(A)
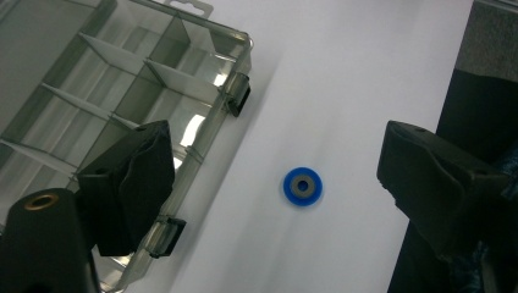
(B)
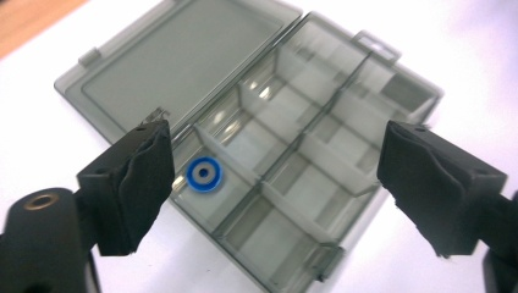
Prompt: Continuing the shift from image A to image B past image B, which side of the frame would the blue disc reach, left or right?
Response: Left

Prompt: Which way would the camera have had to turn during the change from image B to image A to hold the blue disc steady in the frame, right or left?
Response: Right

